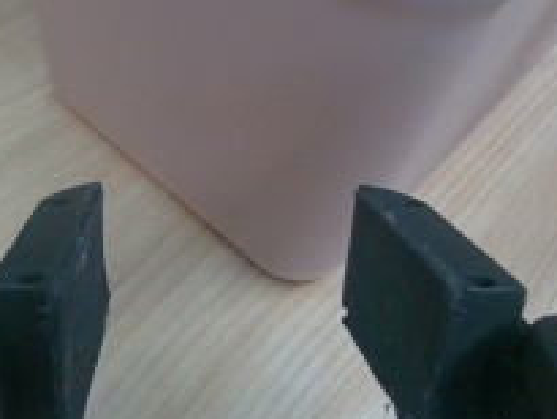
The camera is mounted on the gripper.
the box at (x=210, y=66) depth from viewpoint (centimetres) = 16
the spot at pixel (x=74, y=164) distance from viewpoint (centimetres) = 22
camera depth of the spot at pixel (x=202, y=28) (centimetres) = 15
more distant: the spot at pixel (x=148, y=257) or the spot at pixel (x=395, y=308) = spot at pixel (x=148, y=257)
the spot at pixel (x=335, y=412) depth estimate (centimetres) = 19
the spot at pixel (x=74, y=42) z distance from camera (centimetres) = 20
